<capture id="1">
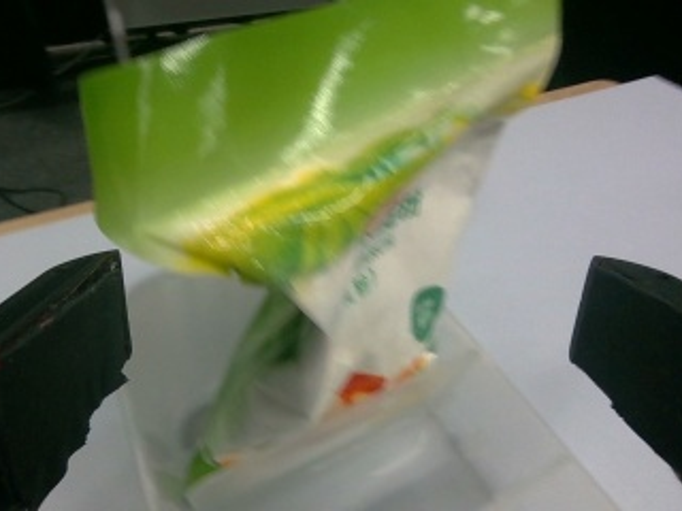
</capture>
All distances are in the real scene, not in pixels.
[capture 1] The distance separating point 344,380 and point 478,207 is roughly 0.235 m.
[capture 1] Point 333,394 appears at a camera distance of 0.164 m.
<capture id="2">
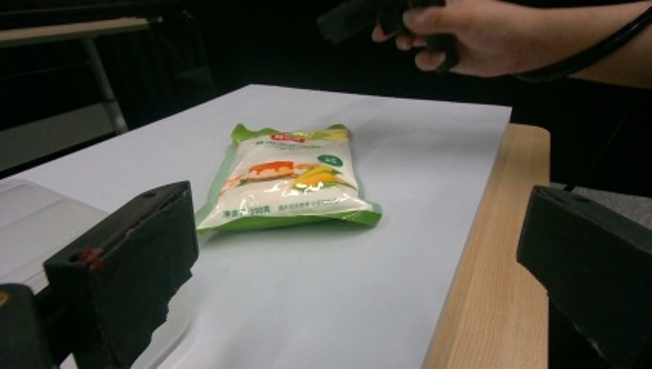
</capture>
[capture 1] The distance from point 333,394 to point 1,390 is 0.122 m.
